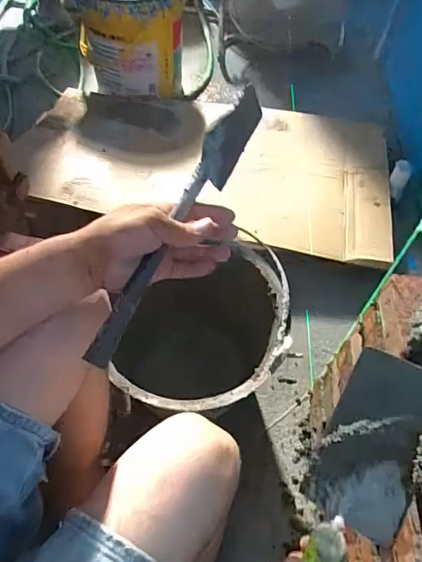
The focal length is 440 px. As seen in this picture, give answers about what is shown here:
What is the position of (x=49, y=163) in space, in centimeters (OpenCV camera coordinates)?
(-39.6, -28.8, 104.6)

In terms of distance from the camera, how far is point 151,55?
113.6 centimetres

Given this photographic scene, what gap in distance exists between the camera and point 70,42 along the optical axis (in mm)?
1518

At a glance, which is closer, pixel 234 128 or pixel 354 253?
pixel 234 128

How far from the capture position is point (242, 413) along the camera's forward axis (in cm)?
87.6

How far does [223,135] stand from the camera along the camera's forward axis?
0.451 meters

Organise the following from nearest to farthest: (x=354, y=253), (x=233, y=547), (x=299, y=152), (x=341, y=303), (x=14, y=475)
(x=14, y=475)
(x=233, y=547)
(x=341, y=303)
(x=354, y=253)
(x=299, y=152)

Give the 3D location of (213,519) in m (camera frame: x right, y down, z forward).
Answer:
(0.002, 0.243, 0.464)

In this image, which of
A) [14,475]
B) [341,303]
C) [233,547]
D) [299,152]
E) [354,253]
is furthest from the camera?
[299,152]

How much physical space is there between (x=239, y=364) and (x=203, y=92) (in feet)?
3.147

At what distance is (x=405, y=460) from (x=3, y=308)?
0.398 meters

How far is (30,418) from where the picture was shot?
42.9 centimetres

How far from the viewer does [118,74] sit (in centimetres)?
123.6

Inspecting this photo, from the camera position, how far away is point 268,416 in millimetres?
859

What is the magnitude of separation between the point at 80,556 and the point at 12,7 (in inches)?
74.44

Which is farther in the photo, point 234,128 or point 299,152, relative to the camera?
point 299,152

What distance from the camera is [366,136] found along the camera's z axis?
114.9 cm

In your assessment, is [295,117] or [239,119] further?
[295,117]

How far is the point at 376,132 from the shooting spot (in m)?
1.137

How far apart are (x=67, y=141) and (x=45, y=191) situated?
0.186 meters

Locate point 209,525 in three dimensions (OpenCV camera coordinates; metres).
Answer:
(-0.002, 0.246, 0.460)

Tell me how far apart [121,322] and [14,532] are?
0.246 m

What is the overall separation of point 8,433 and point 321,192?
898 millimetres
